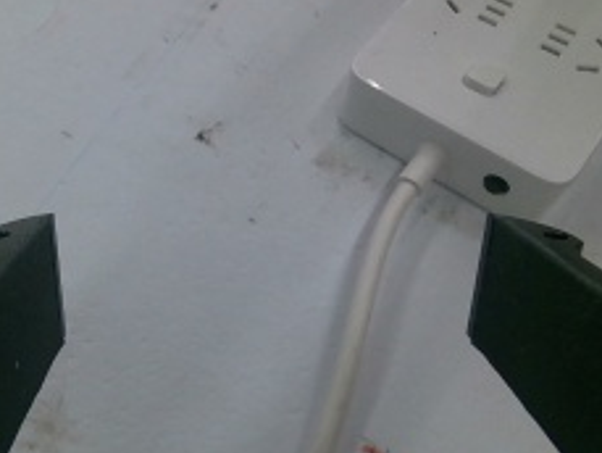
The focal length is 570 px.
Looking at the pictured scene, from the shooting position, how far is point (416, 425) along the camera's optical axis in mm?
188

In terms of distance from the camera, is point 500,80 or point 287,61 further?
point 287,61

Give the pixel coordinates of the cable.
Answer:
[348, 362]

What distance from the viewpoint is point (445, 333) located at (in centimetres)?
20.4

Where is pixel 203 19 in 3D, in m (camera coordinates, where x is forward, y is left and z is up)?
(0.266, 0.046, 0.097)

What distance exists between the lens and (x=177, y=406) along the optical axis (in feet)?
0.60

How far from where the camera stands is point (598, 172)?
0.786 ft

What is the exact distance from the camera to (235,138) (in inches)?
9.27

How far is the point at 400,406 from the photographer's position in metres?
0.19

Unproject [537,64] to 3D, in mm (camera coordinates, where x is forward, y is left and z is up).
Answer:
(224, -85, 59)

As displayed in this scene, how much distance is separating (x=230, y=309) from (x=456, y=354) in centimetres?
7.8

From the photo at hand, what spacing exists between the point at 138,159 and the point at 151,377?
3.55 inches

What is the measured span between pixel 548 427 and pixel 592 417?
1.0 cm

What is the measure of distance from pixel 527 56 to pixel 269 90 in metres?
0.10

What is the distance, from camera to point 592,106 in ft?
0.71

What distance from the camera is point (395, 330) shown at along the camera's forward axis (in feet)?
0.67

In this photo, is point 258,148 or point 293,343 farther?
point 258,148

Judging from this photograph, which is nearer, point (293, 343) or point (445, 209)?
point (293, 343)
